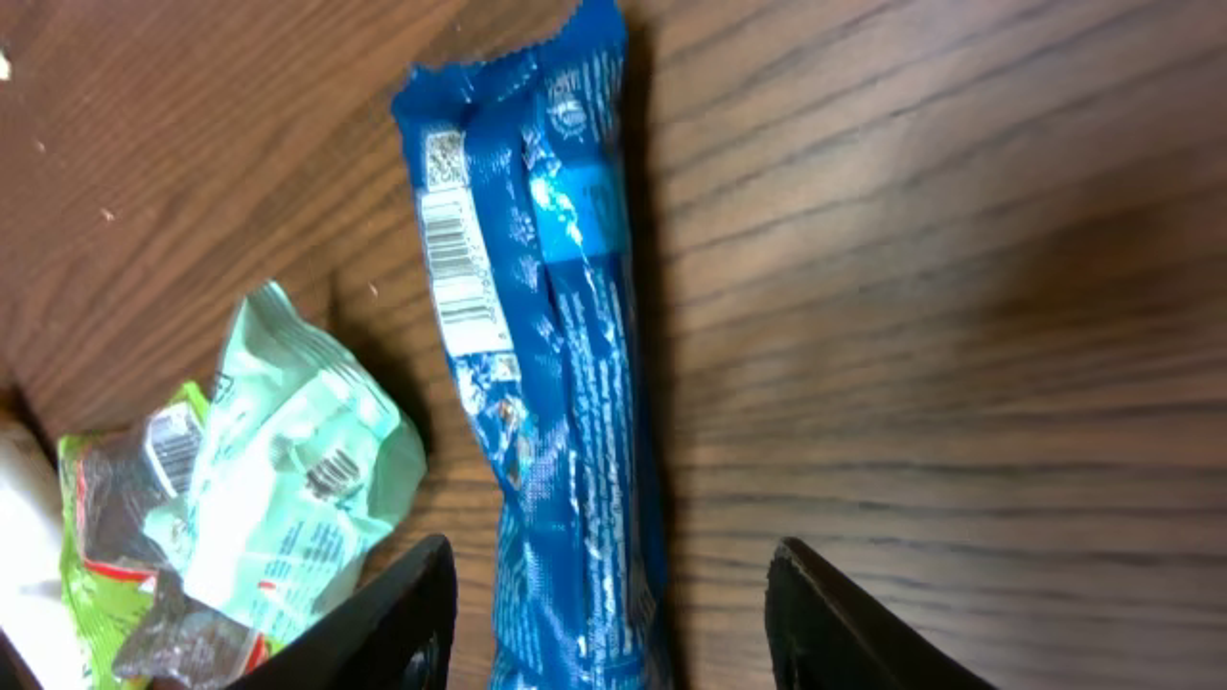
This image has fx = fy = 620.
How wide must the gripper open to fit around the green snack bag @ (313, 459), in meters? Return JSON. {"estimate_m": 0.060}
How far is the blue wrapper from me, looking through this camera, in meters? Return JSON. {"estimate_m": 0.119}
Depth reading at the green snack bag @ (313, 459), in meters? Return JSON. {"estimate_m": 0.177}
How far is the blue wrapper @ (509, 117) from the green snack bag @ (313, 459), in meters? Return JSON. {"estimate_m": 0.116}
